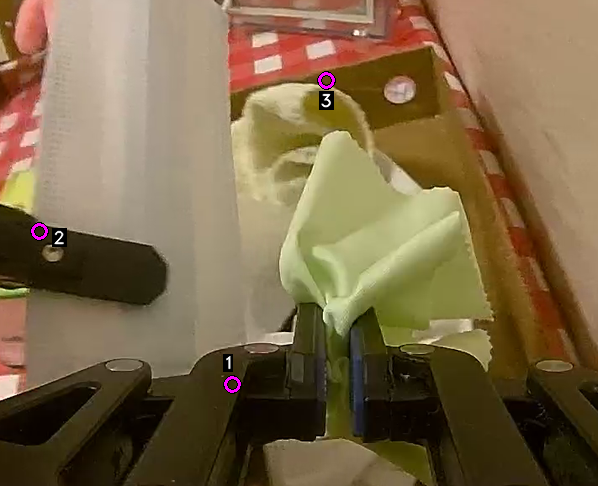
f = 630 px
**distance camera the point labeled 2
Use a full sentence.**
The distance from the camera to the point labeled 2 is 0.138m.

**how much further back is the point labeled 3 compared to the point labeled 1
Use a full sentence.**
Taking the point labeled 1 as the reference, the point labeled 3 is farther away by 0.377m.

